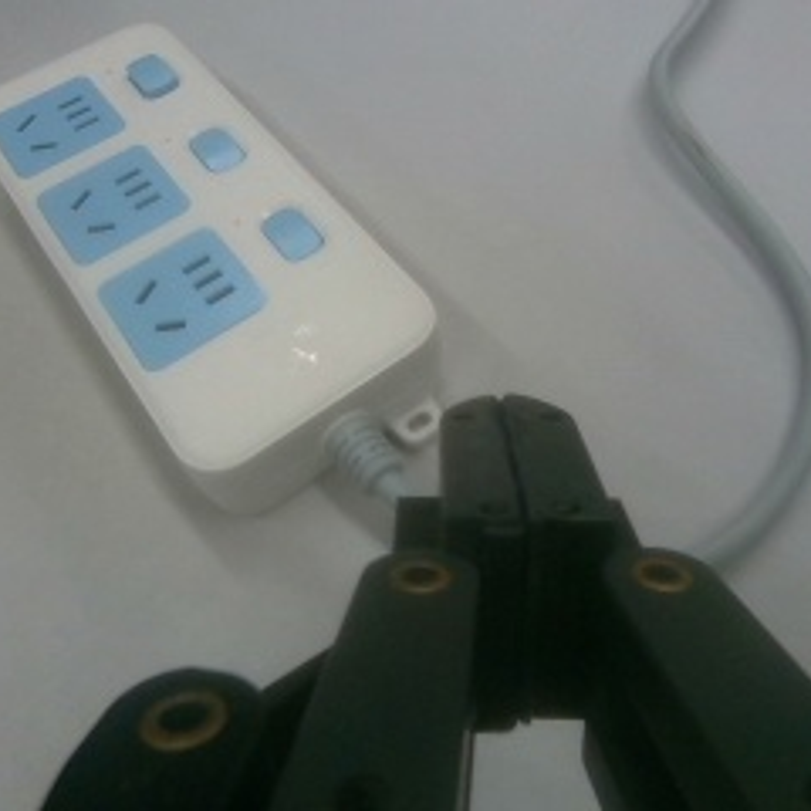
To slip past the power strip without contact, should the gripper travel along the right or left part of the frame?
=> Right.
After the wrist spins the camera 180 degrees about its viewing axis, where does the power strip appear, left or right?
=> Right.
